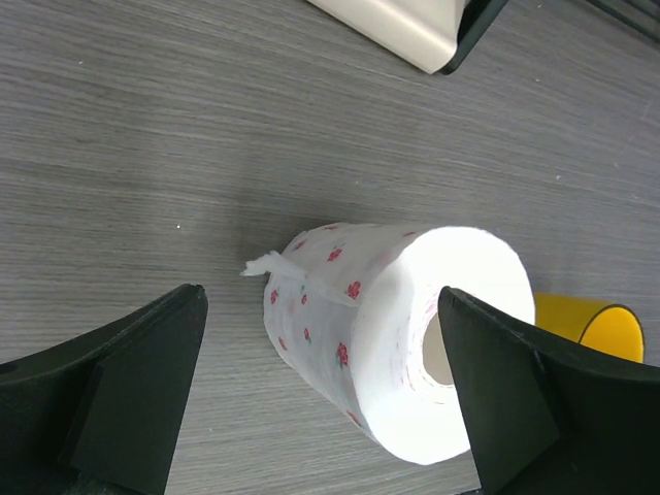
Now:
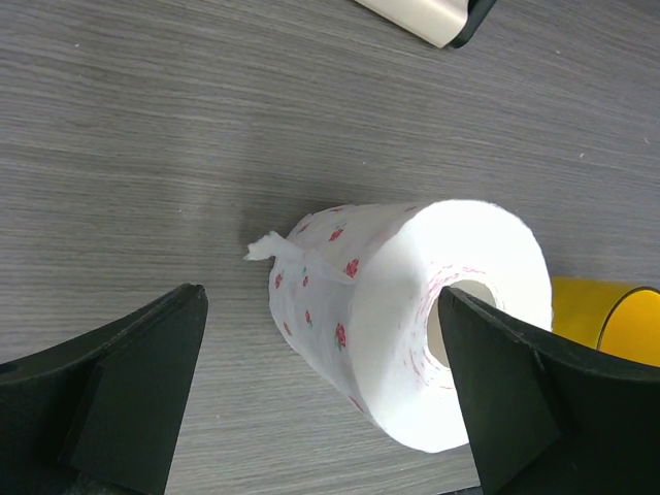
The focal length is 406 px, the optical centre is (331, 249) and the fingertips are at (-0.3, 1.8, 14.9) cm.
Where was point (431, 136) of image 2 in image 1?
[420, 157]
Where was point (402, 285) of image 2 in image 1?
[401, 306]
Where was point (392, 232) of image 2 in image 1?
[392, 257]
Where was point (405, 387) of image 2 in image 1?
[402, 402]
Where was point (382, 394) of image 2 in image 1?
[380, 410]
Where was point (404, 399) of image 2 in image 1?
[401, 414]
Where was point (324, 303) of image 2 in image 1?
[325, 322]
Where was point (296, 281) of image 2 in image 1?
[293, 298]
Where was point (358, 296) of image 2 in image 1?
[360, 318]
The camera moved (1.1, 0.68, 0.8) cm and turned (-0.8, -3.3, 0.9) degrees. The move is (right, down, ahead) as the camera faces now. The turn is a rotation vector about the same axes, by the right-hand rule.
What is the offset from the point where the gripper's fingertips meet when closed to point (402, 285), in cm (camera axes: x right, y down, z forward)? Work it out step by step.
Same point in image 1: (401, 306)
Lens distortion: small
With the camera's turn undone = (401, 306) rotated by (0.8, 3.3, -0.9) degrees = (426, 300)
Disparity in x = 426 - 402 = 24 px
Pixels from centre = 426 - 331 = 95 px
Depth = (focal length * move right - pixels from centre * move ahead) / disparity = (406 * 1.1 - 95 * 0.8) / 24 = (446.6 - 76) / 24 = 370.6 / 24 = 15.4 cm
Right of the camera = (x - centre x) * depth / focal length = (402 - 331) * 15.4 / 406 = 2.7 cm
Down from the camera = (y - centre y) * depth / focal length = (285 - 249) * 15.4 / 406 = 1.4 cm
From the fingertips = (right, down, depth) - fingertips = (2.7, 1.4, 15.4) - (-0.3, 1.8, 14.9) = (3.0, -0.4, 0.5) cm
Between the fingers? maybe
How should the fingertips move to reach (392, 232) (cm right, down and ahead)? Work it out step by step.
Same point in image 1: (392, 257)
Lens distortion: small
With the camera's turn undone = (392, 257) rotated by (0.8, 3.3, -0.9) degrees = (416, 250)
Disparity in x = 416 - 392 = 24 px
Pixels from centre = 416 - 331 = 85 px
Depth = (focal length * move right - pixels from centre * move ahead) / disparity = (406 * 1.1 - 85 * 0.8) / 24 = (446.6 - 68) / 24 = 378.6 / 24 = 15.8 cm
Right of the camera = (x - centre x) * depth / focal length = (392 - 331) * 15.8 / 406 = 2.4 cm
Down from the camera = (y - centre y) * depth / focal length = (232 - 249) * 15.8 / 406 = -0.7 cm
From the fingertips = (right, down, depth) - fingertips = (2.4, -0.7, 15.8) - (-0.3, 1.8, 14.9) = (2.7, -2.5, 0.9) cm
Between the fingers? no
